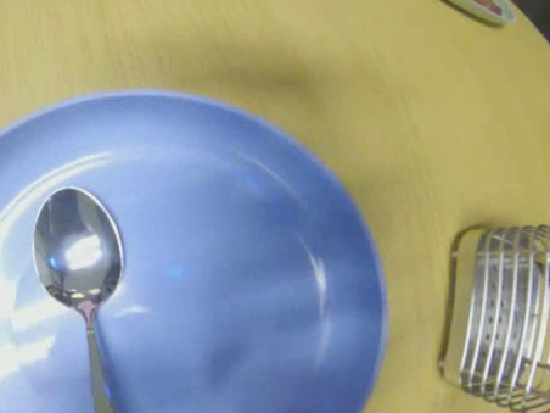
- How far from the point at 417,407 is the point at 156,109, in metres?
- 0.219 m
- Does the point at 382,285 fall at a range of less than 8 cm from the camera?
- no
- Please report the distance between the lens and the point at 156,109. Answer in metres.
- 0.152 m
